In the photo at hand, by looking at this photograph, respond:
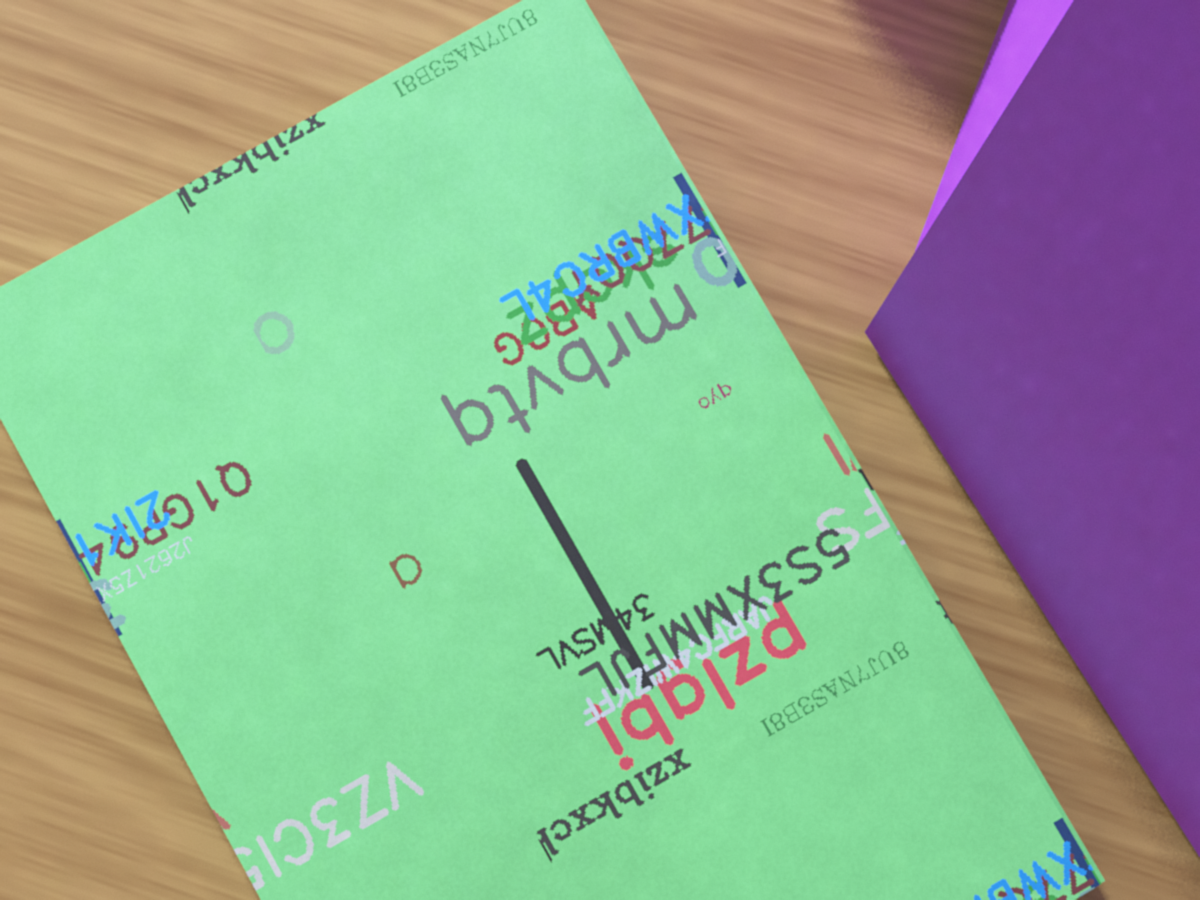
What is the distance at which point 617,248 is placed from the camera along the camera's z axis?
42.9 cm

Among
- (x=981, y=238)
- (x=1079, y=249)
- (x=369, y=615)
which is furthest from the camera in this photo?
(x=369, y=615)

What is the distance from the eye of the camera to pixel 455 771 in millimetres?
416

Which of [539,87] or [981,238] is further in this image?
[539,87]

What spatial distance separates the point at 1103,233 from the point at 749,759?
165 mm

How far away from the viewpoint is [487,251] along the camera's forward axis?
429mm

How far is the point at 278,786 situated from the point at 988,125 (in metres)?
0.174

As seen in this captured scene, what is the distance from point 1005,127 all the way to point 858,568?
0.478 feet

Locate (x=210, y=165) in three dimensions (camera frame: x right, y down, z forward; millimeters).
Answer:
(-76, -55, 443)

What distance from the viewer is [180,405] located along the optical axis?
42.5 cm

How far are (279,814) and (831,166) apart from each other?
0.533 feet

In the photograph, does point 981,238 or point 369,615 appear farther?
point 369,615

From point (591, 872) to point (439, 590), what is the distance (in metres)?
0.059

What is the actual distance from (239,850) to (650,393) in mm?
113

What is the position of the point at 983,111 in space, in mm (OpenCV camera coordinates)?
(66, -59, 393)

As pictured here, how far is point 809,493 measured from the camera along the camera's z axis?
1.387 feet

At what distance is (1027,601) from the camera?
0.431m

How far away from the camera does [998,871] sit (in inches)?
16.28

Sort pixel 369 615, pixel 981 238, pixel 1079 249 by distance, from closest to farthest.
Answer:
1. pixel 1079 249
2. pixel 981 238
3. pixel 369 615

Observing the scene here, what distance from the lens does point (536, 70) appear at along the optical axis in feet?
1.422

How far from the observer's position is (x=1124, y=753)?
428mm

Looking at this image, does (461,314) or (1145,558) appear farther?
(461,314)

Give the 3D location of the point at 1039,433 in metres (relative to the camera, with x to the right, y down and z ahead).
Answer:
(0.069, -0.003, 0.358)
